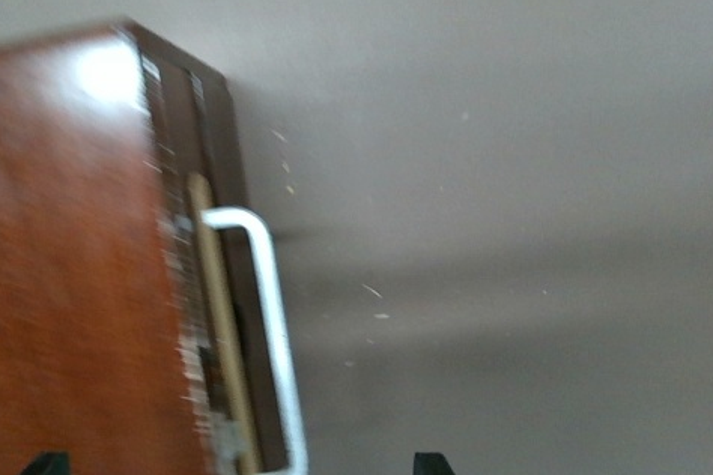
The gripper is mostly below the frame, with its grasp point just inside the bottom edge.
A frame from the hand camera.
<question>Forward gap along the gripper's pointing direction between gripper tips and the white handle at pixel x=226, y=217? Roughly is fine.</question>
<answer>Roughly 0.15m.</answer>
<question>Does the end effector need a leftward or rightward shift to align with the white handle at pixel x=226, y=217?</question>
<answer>Looks like left.</answer>
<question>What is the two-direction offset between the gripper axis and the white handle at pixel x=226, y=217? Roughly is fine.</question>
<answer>The gripper should go 0.02m to the left and 0.07m up.</answer>
